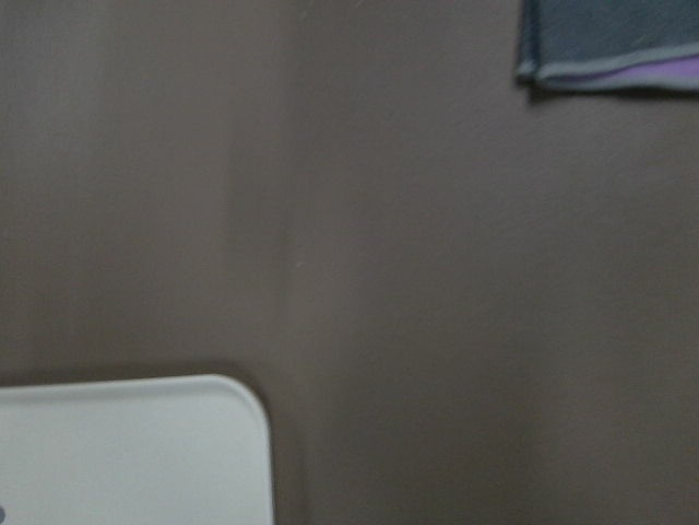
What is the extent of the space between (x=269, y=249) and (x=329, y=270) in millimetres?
39

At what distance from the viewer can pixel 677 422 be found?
0.235 m

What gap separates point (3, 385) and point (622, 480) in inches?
14.66

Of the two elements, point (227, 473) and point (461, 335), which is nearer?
point (461, 335)

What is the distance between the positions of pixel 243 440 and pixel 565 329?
18.4 centimetres

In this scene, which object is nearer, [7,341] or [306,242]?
[306,242]

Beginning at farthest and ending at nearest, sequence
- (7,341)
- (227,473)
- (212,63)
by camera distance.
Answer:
(7,341)
(212,63)
(227,473)

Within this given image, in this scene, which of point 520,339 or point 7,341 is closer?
point 520,339

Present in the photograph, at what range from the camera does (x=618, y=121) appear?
252mm

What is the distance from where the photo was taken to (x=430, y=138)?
10.86 inches

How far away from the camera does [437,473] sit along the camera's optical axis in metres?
0.261

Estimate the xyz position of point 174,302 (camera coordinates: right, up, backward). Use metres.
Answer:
(-0.107, -0.025, -0.307)

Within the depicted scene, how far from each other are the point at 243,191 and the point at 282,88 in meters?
0.066

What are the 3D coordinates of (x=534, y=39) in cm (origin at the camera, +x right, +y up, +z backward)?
(9.3, 11.2, -25.7)

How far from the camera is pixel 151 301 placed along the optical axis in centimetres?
31.1

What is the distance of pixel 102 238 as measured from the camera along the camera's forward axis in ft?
1.066

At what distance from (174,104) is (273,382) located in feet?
0.602

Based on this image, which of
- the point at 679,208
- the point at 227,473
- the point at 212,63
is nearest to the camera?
the point at 679,208

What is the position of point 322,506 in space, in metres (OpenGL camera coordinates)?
(-0.015, -0.133, -0.274)

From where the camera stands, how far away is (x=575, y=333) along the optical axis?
0.820ft

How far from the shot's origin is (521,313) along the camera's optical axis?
0.257 metres

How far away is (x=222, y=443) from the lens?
29.0 centimetres

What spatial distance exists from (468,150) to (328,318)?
0.390 ft
